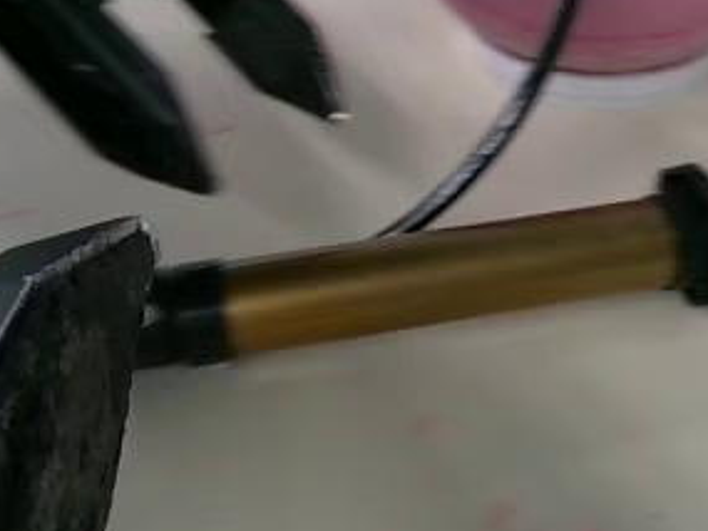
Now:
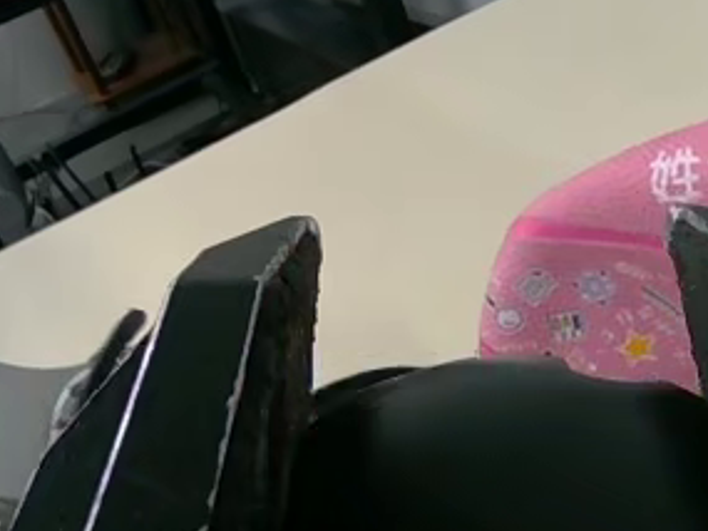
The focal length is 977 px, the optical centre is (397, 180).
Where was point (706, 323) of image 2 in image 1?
on the gripper
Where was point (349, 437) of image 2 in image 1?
on the gripper
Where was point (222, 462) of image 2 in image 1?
on the gripper
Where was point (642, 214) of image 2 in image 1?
out of view
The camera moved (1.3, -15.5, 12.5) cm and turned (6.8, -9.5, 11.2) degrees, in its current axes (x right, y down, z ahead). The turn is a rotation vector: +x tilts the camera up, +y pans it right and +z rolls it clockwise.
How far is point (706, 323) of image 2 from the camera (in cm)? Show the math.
Same point in image 1: it moves with the camera, so can't triangulate
Depth by eye ≈ 9.3 cm
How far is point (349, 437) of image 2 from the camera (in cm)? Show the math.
Same point in image 1: it moves with the camera, so can't triangulate
Depth by eye ≈ 7.9 cm
